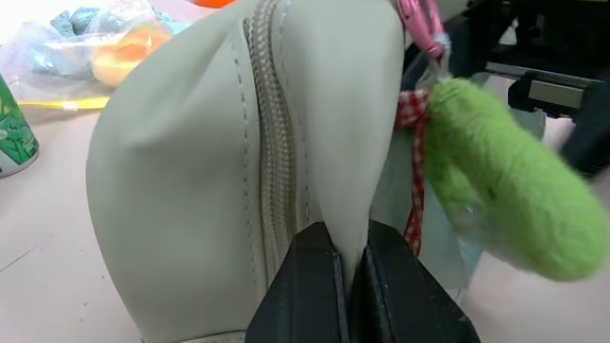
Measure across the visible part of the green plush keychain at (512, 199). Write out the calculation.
Actual size: about 4.5 cm
Edges: (429, 119), (590, 274)
Size in pixels = sqrt((590 - 429)^2 + (274 - 119)^2) = 223 px
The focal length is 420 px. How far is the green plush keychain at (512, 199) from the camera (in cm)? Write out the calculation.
Depth = focal length * actual size / size in pixels = 420 * 4.5 / 223 = 8.5 cm
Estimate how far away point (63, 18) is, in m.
0.462
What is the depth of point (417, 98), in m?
0.093
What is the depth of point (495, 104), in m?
0.088
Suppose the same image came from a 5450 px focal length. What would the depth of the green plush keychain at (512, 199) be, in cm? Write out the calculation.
Depth = focal length * actual size / size in pixels = 5450 * 4.5 / 223 = 110.0 cm
